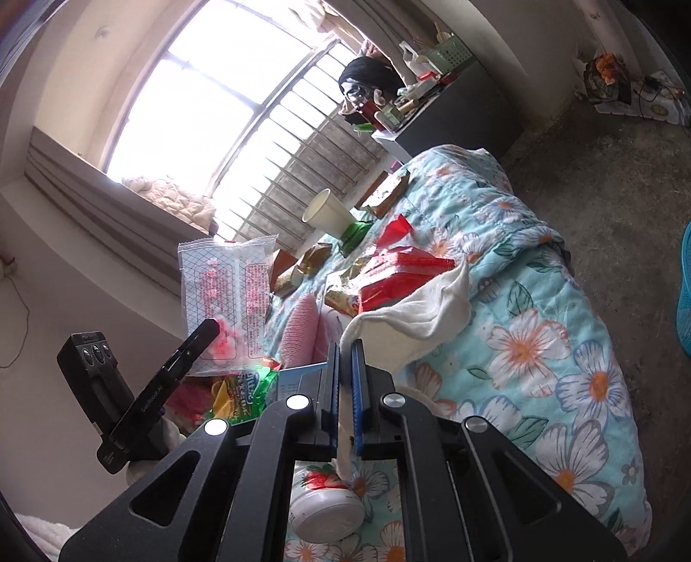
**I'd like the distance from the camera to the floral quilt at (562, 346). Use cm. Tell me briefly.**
The z-distance from the camera to the floral quilt at (562, 346) is 13 cm.

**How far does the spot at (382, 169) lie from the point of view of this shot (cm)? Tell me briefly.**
Relative to the camera, the spot at (382, 169) sits at a depth of 198 cm.

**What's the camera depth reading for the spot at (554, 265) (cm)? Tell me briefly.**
The spot at (554, 265) appears at a camera distance of 17 cm.

